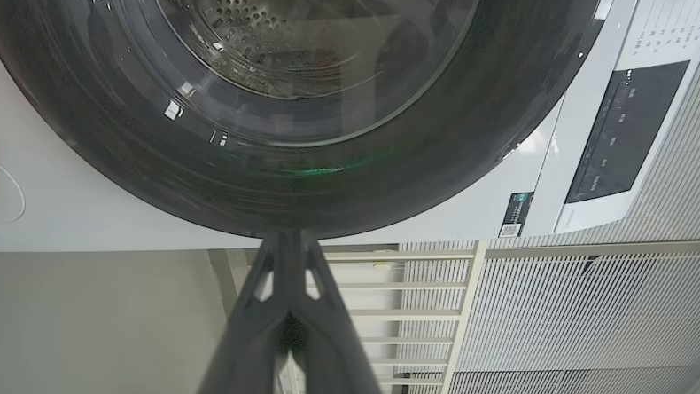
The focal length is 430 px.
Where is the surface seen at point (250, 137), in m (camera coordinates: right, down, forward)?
(-0.106, -0.064, 0.450)

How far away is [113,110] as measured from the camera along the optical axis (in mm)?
377

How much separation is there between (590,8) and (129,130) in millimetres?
396

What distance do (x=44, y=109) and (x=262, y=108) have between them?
20.5 centimetres

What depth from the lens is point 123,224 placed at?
449 millimetres

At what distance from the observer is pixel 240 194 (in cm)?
44.9

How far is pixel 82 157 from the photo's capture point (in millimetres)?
373

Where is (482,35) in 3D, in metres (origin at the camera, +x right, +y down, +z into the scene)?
(0.108, -0.134, 0.371)

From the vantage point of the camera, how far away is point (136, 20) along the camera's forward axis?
14.51 inches

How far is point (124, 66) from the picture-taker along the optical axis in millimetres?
377

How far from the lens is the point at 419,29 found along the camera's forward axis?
39.3cm

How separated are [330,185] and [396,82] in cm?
12.3

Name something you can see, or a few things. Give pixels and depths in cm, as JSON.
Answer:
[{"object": "door", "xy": [75, 93], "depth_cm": 35.1}]

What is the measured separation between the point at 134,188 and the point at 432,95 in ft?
0.98

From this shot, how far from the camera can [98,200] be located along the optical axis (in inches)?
17.02
